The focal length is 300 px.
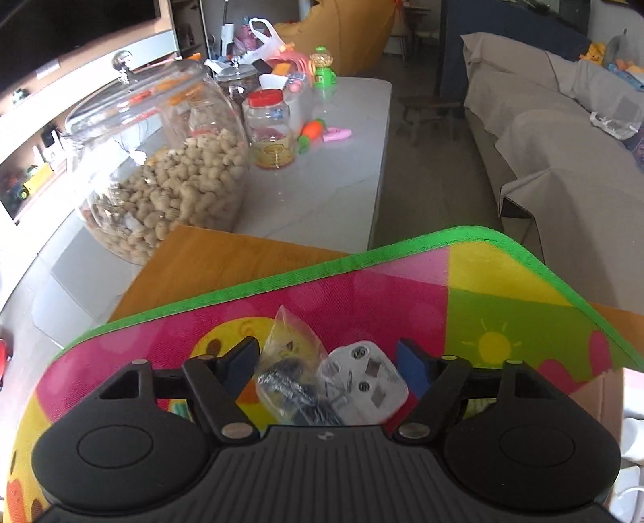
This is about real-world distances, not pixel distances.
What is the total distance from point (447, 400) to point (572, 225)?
611mm

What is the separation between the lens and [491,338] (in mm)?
172

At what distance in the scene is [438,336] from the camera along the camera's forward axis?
0.177 m

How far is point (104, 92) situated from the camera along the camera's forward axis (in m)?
0.245

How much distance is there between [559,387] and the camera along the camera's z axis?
0.143 m

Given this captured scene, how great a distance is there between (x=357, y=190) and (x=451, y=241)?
298 mm

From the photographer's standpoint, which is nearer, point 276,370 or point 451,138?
point 276,370

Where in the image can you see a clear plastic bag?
(297,373)

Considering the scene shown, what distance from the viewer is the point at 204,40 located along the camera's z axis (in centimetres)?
194.4

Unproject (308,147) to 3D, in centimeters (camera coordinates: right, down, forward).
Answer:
(-3.7, -25.7, 58.7)

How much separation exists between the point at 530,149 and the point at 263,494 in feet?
3.010

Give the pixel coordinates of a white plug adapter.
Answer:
(366,382)

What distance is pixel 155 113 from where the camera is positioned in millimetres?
271

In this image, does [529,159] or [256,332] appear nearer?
[256,332]

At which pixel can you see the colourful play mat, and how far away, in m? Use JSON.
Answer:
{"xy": [503, 305], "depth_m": 0.184}

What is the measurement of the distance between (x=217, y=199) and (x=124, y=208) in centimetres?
12.3

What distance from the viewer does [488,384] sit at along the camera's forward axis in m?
0.077

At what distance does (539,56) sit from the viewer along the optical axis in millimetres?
982

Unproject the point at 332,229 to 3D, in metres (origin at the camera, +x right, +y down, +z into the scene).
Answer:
(0.009, -0.059, 0.431)

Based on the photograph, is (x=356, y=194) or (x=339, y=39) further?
(x=339, y=39)
